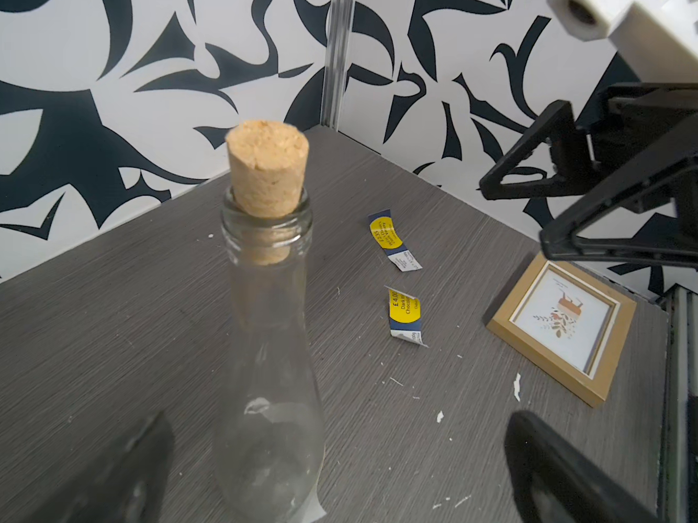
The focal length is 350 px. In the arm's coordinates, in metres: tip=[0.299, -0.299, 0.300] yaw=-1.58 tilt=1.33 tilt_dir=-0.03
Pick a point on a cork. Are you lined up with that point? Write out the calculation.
Cork: pixel (268, 147)
Going straight down, the gripper lands: below the picture
Gap right in the picture ≈ -0.022 m
Gap up in the picture ≈ 0.046 m
Picture right, in the arm's axes = (cos(yaw), sin(yaw)) = (cos(-1.58), sin(-1.58)) = (-0.009, -1.000)
Picture up, in the arm's axes = (-sin(yaw), cos(yaw)) = (1.000, -0.009)
Move = gap right × picture right + gap up × picture up = -0.022 × (-0.009, -1.000) + 0.046 × (1.000, -0.009) = (0.046, 0.022) m
Goal = tip + move = (0.299, -0.299) + (0.046, 0.022) = (0.345, -0.277) m
Distance to move = √(0.046² + 0.022²) = 0.051 m
Lined up (within 0.02 m)? 0.051 ≥ 0.02, so no
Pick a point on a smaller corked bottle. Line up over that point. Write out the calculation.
Smaller corked bottle: pixel (268, 426)
Going straight down, the gripper lands: below the picture
Gap right in the picture ≈ -0.022 m
Gap up in the picture ≈ 0.033 m
Picture right, in the arm's axes = (cos(yaw), sin(yaw)) = (cos(-1.58), sin(-1.58)) = (-0.009, -1.000)
Picture up, in the arm's axes = (-sin(yaw), cos(yaw)) = (1.000, -0.009)
Move = gap right × picture right + gap up × picture up = -0.022 × (-0.009, -1.000) + 0.033 × (1.000, -0.009) = (0.033, 0.022) m
Goal = tip + move = (0.299, -0.299) + (0.033, 0.022) = (0.332, -0.277) m
Distance to move = √(0.033² + 0.022²) = 0.040 m
Lined up already (within 0.02 m)? 0.040 ≥ 0.02, so no
